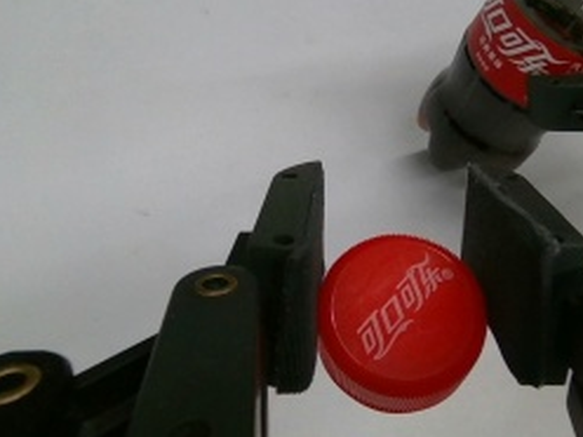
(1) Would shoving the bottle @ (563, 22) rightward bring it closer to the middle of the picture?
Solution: no
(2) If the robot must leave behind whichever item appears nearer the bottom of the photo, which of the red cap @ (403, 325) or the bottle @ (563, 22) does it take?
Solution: the bottle
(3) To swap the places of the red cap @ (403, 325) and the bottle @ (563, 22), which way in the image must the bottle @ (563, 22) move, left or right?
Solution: left
